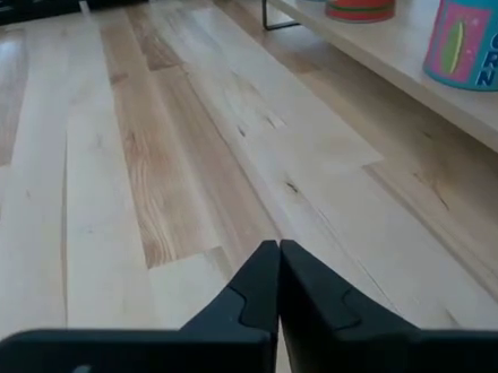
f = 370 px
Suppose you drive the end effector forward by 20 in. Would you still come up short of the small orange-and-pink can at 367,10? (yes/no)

No.

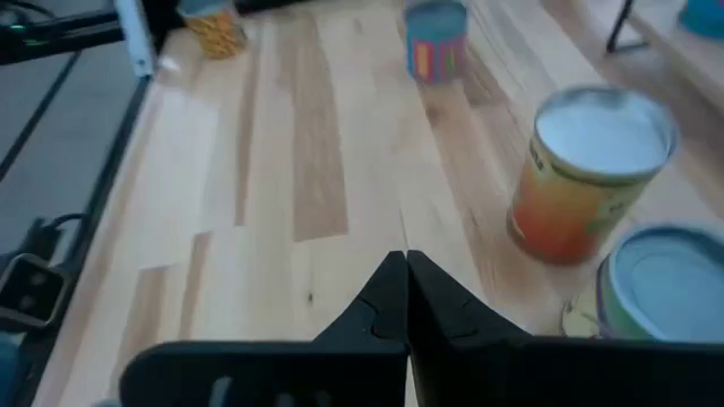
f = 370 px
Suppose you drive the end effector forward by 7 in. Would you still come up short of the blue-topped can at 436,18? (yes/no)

Yes.

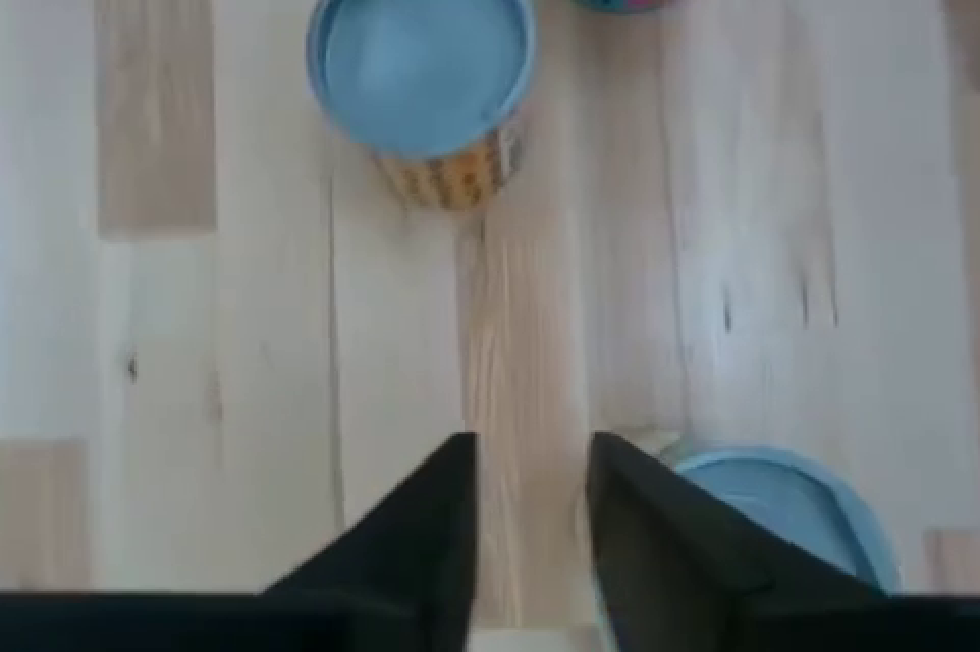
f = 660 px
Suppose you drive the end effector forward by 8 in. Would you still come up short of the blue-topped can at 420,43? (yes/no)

No.

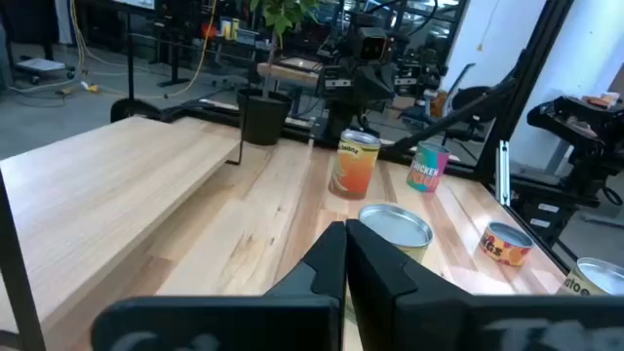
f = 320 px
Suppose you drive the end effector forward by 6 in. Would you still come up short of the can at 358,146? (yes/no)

Yes.

